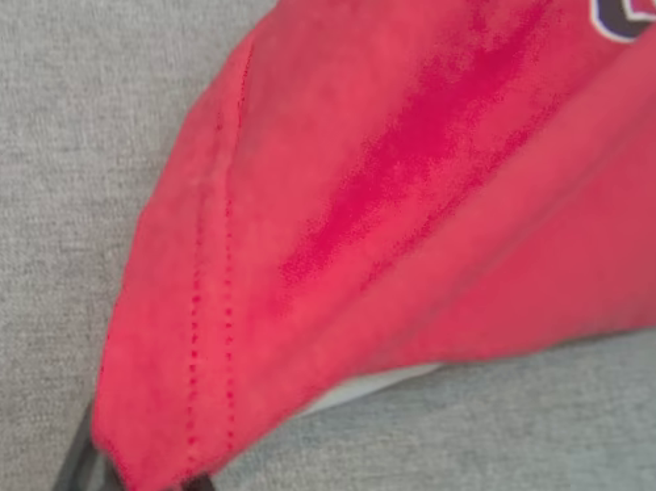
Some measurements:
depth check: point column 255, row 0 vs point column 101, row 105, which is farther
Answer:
point column 255, row 0
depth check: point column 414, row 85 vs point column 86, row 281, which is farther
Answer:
point column 414, row 85
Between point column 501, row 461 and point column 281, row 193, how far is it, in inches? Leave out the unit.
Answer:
3.3
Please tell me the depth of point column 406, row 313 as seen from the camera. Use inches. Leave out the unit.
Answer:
6.0
